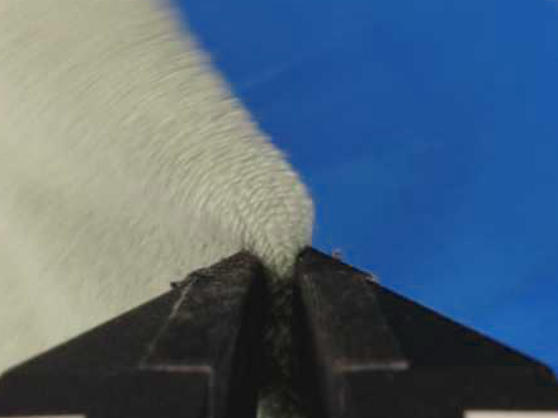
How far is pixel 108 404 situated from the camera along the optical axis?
0.264 ft

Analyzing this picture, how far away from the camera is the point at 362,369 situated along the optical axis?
9.1 centimetres

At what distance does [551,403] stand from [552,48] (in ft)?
1.348

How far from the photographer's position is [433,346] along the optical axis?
9.7 centimetres

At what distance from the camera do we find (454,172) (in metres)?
0.427

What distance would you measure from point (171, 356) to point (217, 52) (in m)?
0.366

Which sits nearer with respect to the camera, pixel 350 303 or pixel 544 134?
pixel 350 303

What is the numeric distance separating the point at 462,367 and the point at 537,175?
1.181 ft

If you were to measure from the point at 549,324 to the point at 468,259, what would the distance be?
0.050m

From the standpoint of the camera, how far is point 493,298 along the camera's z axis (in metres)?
0.404

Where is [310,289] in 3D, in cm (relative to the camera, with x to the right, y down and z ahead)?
(0.5, 1.2, 12.4)

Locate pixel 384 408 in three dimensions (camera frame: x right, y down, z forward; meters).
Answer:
(0.011, 0.020, 0.082)

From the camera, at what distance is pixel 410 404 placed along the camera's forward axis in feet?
0.267

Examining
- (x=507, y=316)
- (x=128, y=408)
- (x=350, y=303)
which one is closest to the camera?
(x=128, y=408)

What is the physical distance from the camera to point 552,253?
41.4cm

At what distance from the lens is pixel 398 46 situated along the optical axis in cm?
45.1

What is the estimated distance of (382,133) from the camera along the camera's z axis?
1.421 feet

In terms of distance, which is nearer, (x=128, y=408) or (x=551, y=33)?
(x=128, y=408)

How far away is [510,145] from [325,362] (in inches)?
13.98

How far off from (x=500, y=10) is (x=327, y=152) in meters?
0.132

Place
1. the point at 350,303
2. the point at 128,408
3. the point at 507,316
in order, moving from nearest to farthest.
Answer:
the point at 128,408, the point at 350,303, the point at 507,316

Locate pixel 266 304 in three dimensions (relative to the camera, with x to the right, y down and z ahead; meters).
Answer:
(-0.002, 0.016, 0.139)

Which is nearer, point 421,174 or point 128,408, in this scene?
point 128,408
